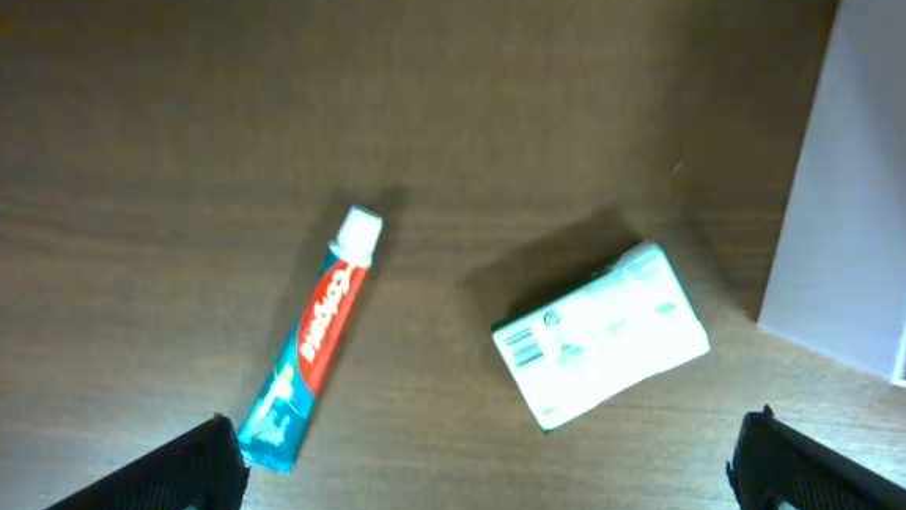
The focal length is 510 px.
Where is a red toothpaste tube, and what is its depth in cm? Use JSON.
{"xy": [276, 425], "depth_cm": 25.3}
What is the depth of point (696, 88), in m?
0.25
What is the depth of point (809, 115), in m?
0.25
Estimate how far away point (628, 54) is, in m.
0.25
